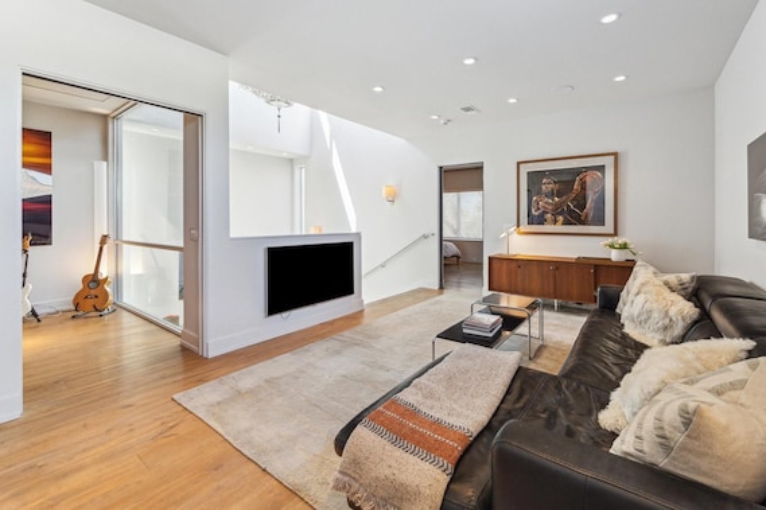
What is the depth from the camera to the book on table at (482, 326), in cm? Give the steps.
Edges: (462, 321), (501, 327)
Actual size parallel to the image plane ≈ 30.7 cm
Apparent size = √((501 - 462)² + (327 - 321)²) = 39 px
Focal length ≈ 350 px
Distance = focal length · actual size / apparent size = 350 · 30.7 / 39 = 275.5 cm
